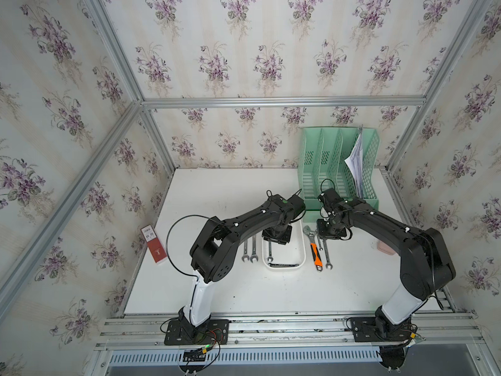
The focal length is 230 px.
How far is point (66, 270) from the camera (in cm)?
63.6
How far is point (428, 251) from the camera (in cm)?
51.5
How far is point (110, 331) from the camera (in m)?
0.76
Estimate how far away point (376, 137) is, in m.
1.00
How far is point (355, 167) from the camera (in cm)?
90.6
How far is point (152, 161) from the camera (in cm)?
108.6
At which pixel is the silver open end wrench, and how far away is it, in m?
(328, 264), 0.893 m
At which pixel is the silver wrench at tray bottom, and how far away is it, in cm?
(272, 265), 89.2 cm
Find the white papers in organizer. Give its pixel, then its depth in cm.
(354, 160), 88.3 cm
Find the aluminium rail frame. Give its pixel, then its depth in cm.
(253, 337), 74.1 cm
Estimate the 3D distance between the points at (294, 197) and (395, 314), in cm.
43.2
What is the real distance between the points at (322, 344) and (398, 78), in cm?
102.2
